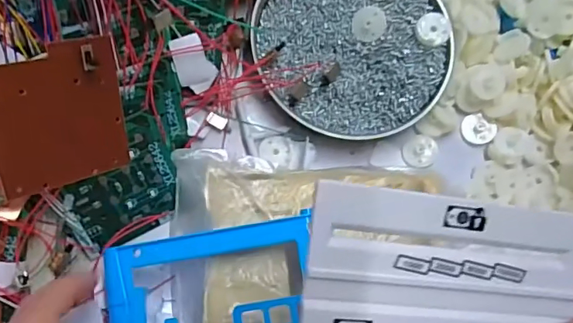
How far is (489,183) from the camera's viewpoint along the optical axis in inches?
13.79

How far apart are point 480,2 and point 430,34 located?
4.3 centimetres

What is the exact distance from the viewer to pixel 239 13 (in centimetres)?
33.7

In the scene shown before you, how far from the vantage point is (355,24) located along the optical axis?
35.8 cm

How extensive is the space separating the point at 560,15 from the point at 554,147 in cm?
8.8

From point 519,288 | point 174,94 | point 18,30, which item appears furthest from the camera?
point 174,94

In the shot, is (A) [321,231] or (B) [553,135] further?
(B) [553,135]

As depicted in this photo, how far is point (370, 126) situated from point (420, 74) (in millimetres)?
48

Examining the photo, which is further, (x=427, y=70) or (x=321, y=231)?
(x=427, y=70)

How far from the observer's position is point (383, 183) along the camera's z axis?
317 millimetres

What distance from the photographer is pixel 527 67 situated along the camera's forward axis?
1.196 ft

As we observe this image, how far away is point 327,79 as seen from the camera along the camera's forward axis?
34.4 centimetres

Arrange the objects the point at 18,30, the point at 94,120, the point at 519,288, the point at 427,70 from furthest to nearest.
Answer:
the point at 427,70
the point at 94,120
the point at 18,30
the point at 519,288

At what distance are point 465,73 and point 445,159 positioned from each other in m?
0.060

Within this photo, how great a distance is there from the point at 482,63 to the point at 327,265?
0.865 ft

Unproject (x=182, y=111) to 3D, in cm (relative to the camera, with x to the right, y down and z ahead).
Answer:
(-6.8, -3.1, 31.2)

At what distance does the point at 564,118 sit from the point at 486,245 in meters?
0.222

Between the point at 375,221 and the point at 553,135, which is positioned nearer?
the point at 375,221

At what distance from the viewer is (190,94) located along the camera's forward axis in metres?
0.321

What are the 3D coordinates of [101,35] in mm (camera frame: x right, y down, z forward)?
(-99, -66, 260)

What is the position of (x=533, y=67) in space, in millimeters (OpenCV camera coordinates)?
(170, -63, 362)

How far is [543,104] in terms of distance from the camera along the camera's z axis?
0.357m

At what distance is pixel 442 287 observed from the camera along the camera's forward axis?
171mm
